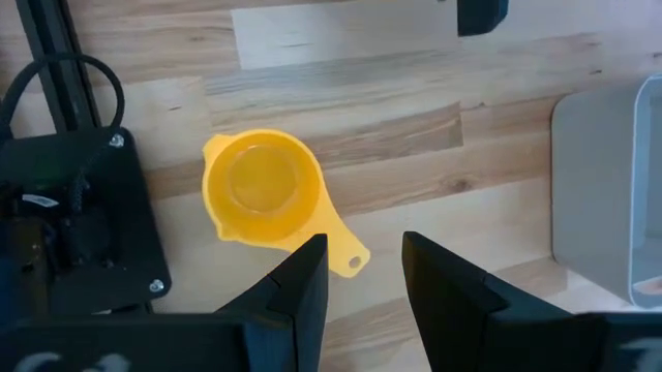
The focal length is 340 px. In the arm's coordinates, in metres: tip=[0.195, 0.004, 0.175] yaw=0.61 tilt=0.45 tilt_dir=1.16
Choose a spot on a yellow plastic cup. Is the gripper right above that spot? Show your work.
Yellow plastic cup: pixel (272, 198)
Where the gripper would land: (265, 189)
Gap right in the image ≈ 0.006 m
Gap up in the image ≈ -0.008 m
Image right, in the arm's axes = (cos(yaw), sin(yaw)) = (cos(0.61), sin(0.61)) = (0.820, 0.573)
Image up, in the arm's axes = (-sin(yaw), cos(yaw)) = (-0.573, 0.820)
Move = gap right × image right + gap up × image up = 0.006 × (0.820, 0.573) + (-0.008) × (-0.573, 0.820) = (0.010, -0.003) m
New position = tip + move = (0.195, 0.004) + (0.010, -0.003) = (0.205, 0.001) m
Distance to move = √(0.010² + (-0.003)²) = 0.010 m
Lined up (within 0.02 m)? 0.010 < 0.02, so yes
